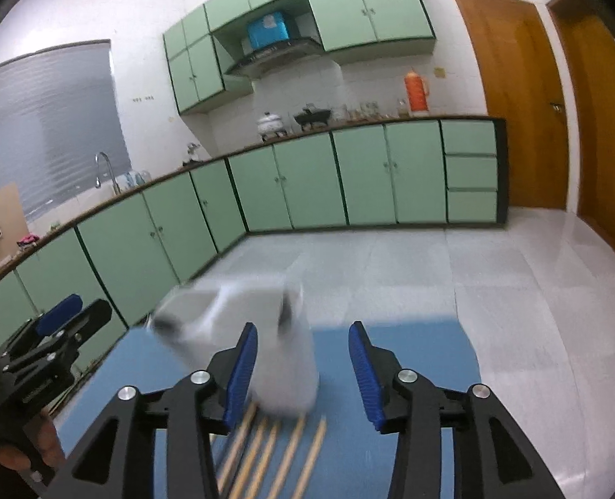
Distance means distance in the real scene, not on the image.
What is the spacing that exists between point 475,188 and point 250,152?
64.86 inches

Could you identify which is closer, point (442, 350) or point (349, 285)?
point (442, 350)

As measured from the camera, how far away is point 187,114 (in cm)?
212.5

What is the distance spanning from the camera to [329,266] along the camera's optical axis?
1490mm

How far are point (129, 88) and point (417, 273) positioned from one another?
2617 millimetres

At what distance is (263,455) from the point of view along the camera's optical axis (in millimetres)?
174

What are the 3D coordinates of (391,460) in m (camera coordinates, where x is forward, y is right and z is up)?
(0.149, 0.071, -0.173)

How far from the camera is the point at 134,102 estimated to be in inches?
61.96

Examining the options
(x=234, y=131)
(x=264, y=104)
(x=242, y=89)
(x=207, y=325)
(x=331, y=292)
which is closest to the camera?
(x=207, y=325)

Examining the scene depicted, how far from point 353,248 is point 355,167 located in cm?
54.7

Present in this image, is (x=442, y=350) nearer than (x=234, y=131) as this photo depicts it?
Yes

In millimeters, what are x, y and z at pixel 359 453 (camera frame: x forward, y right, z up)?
(164, 46, -172)

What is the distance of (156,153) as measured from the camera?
186.6cm

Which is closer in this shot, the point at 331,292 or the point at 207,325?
the point at 207,325

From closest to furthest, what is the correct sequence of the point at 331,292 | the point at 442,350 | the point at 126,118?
the point at 442,350
the point at 331,292
the point at 126,118

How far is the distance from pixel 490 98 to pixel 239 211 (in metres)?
2.388

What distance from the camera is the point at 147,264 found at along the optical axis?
4.350 ft

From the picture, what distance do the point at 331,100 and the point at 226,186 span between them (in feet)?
3.836

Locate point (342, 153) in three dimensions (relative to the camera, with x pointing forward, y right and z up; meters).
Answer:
(1.626, 0.234, 0.648)

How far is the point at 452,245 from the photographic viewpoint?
1372 millimetres

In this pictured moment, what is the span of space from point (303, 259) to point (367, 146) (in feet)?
2.776

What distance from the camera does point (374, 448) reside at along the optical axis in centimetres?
16.5

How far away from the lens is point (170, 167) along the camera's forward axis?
79.50 inches
